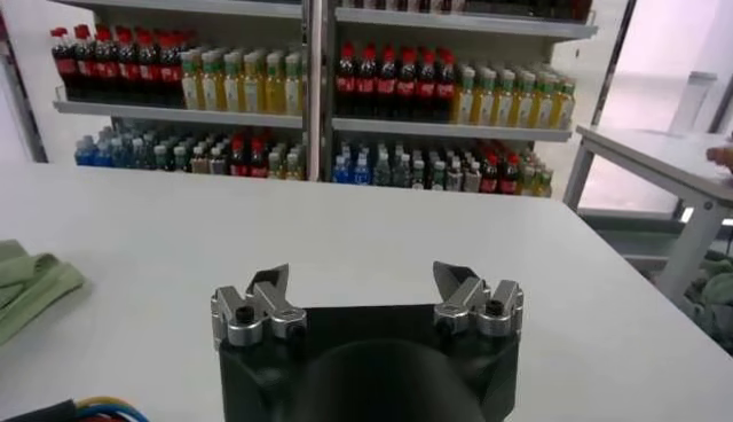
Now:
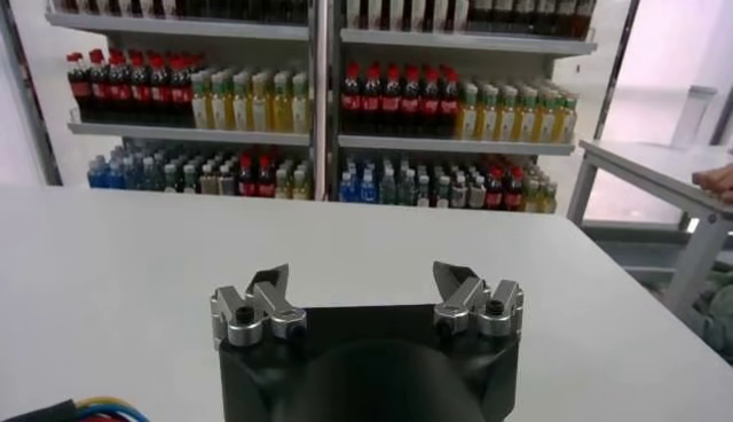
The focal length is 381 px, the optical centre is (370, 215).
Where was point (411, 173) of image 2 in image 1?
[406, 158]
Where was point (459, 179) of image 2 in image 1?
[455, 164]
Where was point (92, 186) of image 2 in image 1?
[80, 167]
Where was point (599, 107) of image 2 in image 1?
[597, 93]
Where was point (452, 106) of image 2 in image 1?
[449, 89]
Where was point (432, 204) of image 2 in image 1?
[427, 188]
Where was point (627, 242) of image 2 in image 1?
[620, 231]
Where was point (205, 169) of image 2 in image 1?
[196, 151]
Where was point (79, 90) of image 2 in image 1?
[64, 67]
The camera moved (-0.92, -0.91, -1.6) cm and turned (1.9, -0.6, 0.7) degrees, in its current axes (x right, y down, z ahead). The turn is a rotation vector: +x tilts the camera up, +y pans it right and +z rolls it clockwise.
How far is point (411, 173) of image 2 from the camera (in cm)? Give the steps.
Same point in image 1: (406, 158)
Lens distortion: small
With the camera's turn undone = (406, 158) rotated by (-1.9, 0.6, -0.7) degrees = (409, 170)
Disparity in y = 170 − 173 = -3 px, too small to triangulate
Estimated depth ≈ 143.0 cm
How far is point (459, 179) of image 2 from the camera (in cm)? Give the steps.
Same point in image 1: (455, 164)
Lens distortion: small
With the camera's turn undone = (455, 164) rotated by (-1.9, 0.6, -0.7) degrees = (458, 176)
Disparity in y = 176 − 179 = -3 px, too small to triangulate
Estimated depth ≈ 143.6 cm
